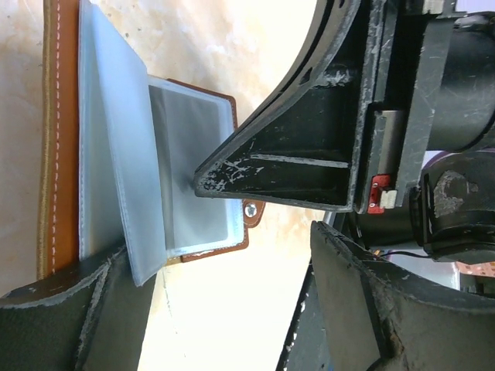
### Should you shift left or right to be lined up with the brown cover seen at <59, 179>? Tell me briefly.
Relative to my fingers, the brown cover seen at <59, 179> is on my left.

